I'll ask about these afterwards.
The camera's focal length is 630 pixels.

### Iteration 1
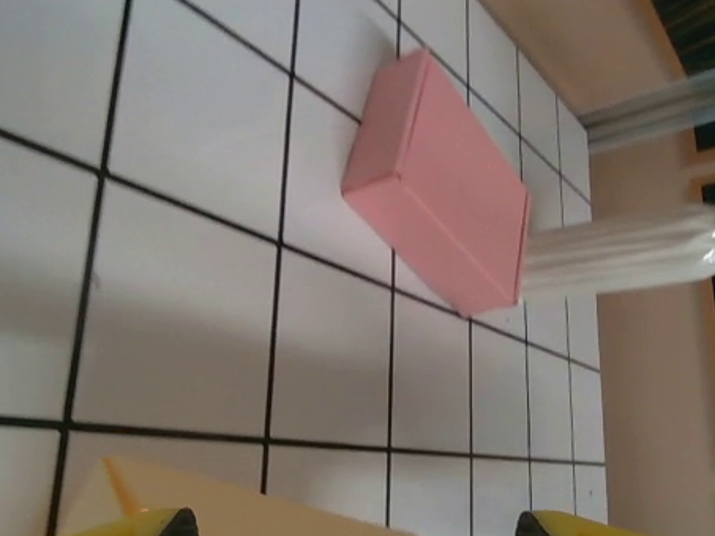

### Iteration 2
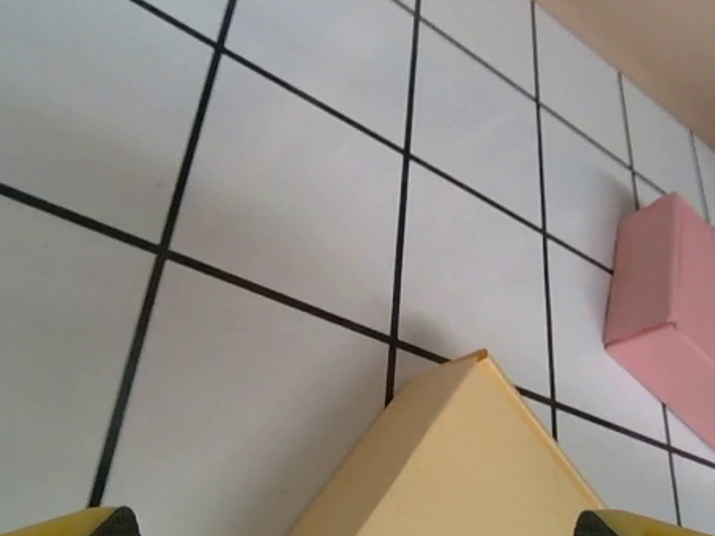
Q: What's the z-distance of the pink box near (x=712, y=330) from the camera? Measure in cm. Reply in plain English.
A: The distance between the lens and the pink box near (x=712, y=330) is 33.9 centimeters.
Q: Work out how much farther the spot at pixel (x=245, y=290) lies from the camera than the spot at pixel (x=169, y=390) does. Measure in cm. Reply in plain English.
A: The difference in camera distance, the spot at pixel (x=245, y=290) minus the spot at pixel (x=169, y=390), is 3.1 centimeters.
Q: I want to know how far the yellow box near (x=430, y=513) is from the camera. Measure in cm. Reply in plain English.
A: The photo places the yellow box near (x=430, y=513) at a depth of 18.5 centimeters.
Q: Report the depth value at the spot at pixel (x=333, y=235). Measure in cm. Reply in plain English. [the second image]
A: In camera coordinates, the spot at pixel (x=333, y=235) has a depth of 26.1 centimeters.
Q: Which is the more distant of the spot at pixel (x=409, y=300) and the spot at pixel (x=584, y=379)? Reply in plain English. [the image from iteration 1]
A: Of the spot at pixel (x=409, y=300) and the spot at pixel (x=584, y=379), the one farther from the camera is the spot at pixel (x=584, y=379).
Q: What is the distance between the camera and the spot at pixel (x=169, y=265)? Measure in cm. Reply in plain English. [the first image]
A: The distance from the camera to the spot at pixel (x=169, y=265) comes out to 26.9 centimeters.
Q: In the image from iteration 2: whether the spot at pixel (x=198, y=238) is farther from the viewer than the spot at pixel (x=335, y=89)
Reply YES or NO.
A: NO
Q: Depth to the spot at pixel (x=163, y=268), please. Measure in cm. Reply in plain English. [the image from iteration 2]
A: As far as I can tell, the spot at pixel (x=163, y=268) is 21.0 centimeters from the camera.
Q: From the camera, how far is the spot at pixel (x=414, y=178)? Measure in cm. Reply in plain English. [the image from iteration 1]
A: The distance between the lens and the spot at pixel (x=414, y=178) is 36.1 centimeters.
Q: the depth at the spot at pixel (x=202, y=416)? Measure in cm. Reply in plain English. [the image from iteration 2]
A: The estimated depth of the spot at pixel (x=202, y=416) from the camera is 19.8 centimeters.
